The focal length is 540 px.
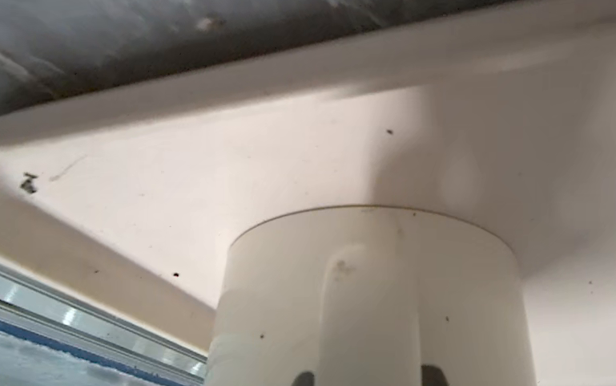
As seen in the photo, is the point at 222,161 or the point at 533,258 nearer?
the point at 222,161

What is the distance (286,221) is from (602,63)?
0.255 feet

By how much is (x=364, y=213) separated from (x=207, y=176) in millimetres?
36

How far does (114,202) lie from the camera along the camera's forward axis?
0.433 ft

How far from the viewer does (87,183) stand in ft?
0.411

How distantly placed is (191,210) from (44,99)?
0.041 meters

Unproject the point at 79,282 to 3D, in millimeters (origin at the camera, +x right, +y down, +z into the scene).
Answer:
(-57, 19, 152)

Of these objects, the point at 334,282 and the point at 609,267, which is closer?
the point at 334,282

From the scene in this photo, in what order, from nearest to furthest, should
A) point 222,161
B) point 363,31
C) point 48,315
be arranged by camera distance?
point 363,31
point 222,161
point 48,315

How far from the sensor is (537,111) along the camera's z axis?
0.089m

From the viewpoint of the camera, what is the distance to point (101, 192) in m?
0.128

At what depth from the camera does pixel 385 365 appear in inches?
3.30

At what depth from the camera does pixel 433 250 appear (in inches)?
4.78

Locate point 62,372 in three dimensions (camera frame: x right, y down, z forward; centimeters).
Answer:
(-12.2, 8.1, 31.0)

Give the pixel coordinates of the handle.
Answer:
[365,304]

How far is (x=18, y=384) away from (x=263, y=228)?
0.894 feet

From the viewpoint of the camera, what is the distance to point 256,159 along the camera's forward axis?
111 mm

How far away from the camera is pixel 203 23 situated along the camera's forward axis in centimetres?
8.2
